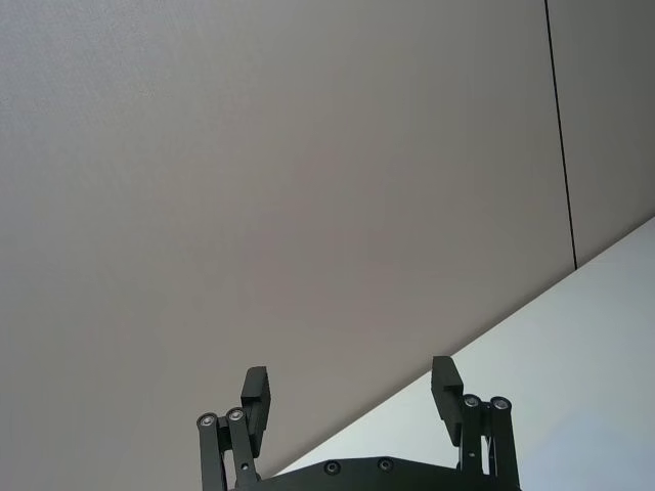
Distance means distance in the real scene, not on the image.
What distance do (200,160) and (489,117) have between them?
32.0cm

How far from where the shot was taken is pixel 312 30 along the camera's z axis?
0.337 m

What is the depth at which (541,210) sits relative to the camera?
515 mm

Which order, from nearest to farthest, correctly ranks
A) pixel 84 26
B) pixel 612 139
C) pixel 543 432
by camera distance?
pixel 84 26
pixel 543 432
pixel 612 139

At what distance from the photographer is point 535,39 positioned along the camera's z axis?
0.458 meters

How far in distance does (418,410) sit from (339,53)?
13.65 inches

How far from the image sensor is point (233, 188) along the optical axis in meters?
0.334

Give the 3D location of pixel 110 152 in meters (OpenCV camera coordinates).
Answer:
(-0.156, -0.068, 0.289)

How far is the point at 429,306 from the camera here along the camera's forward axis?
1.491 ft

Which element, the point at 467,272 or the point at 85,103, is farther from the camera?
the point at 467,272

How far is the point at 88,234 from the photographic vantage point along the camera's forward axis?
0.293m

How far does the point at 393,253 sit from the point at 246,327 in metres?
0.168

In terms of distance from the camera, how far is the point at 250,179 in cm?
33.9

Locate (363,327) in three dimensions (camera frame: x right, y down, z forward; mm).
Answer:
(39, 84, 422)

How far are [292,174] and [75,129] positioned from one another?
16.5 centimetres

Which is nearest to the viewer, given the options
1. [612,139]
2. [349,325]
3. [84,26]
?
[84,26]

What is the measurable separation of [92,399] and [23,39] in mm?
261

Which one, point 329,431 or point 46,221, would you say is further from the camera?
point 329,431

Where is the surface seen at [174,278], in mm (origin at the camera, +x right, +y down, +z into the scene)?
(-124, 26, 327)

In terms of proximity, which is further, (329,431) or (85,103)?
(329,431)

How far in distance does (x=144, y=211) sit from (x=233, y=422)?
22.1cm

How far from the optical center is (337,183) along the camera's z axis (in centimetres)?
37.7

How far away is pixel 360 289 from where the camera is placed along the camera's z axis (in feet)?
1.351
